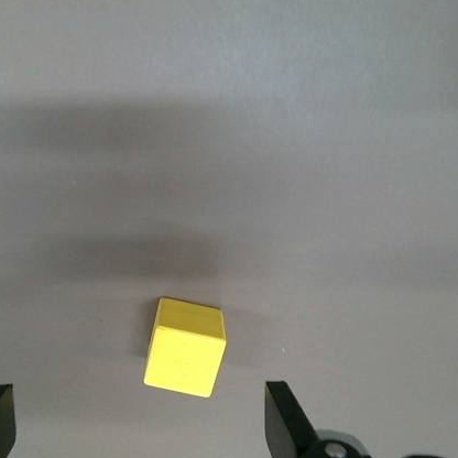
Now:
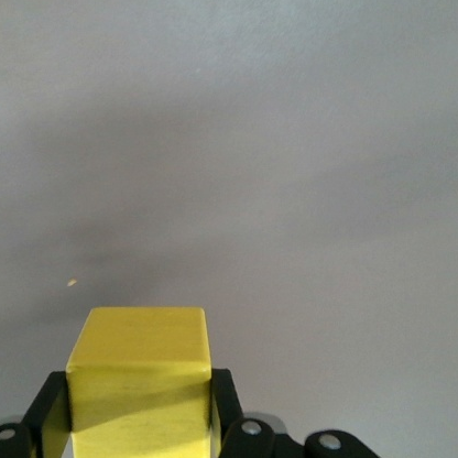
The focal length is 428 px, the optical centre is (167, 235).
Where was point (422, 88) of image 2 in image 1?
[264, 263]
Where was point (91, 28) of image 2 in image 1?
out of view
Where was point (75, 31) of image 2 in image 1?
out of view
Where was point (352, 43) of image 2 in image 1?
[214, 206]
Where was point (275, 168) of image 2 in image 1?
[123, 288]
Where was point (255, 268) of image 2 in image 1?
[85, 367]
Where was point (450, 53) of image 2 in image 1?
[293, 243]
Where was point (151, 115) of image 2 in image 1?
[22, 205]
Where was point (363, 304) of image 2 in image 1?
[175, 428]
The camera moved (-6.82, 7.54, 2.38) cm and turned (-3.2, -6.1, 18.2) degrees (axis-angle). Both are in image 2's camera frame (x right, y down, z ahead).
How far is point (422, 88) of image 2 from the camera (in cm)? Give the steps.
Same point in image 1: (264, 263)
Lens distortion: small
Corrected for the turn = (264, 263) rotated by (3.2, 6.1, -18.2) degrees = (313, 200)
Disparity in y = 200 − 88 = 112 px
Pixels from centre = 200 − 235 = -35 px
Depth = (focal length × move down − pixels from centre × move ahead) ÷ disparity = (428 × 7.54 − (-35) × 2.38) ÷ 112 = (3227.12 − (-83.3)) ÷ 112 = 3310.42 ÷ 112 = 29.6 cm
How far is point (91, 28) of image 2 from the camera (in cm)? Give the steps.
Same point in image 1: out of view, so can't triangulate
Depth by eye ≈ 28.6 cm
